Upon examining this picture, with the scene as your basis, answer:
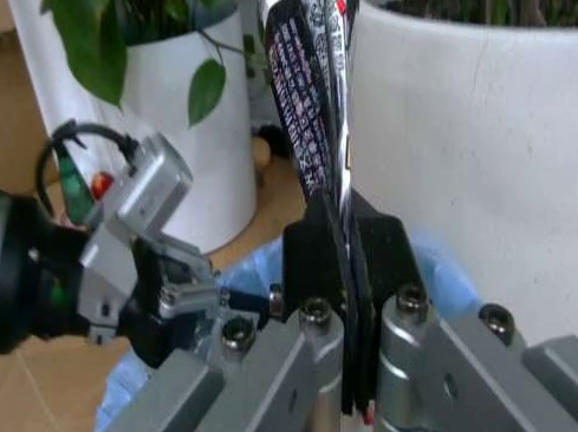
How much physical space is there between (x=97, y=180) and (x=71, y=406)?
546 millimetres

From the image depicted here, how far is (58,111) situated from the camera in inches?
42.55

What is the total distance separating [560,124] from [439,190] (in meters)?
0.102

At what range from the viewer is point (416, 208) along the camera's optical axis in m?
0.377

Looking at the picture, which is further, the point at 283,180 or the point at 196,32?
the point at 283,180

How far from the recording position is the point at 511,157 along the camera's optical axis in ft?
0.997

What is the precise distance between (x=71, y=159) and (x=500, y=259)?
1078 millimetres

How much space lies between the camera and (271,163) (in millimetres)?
1280

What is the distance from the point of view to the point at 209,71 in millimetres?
657

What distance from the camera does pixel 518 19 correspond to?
1.307 ft

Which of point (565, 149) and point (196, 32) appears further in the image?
point (196, 32)

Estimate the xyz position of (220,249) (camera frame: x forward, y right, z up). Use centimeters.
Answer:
(98.7, -17.5, -6.5)

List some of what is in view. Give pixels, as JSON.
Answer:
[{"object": "wrapper", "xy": [315, 72]}]

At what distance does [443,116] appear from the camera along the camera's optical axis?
324 millimetres

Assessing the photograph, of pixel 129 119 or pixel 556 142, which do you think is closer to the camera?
pixel 556 142

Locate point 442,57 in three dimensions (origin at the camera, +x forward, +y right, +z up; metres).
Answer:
(0.307, 0.125, 0.097)

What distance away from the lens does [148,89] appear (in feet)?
2.537

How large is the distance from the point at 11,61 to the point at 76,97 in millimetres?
228
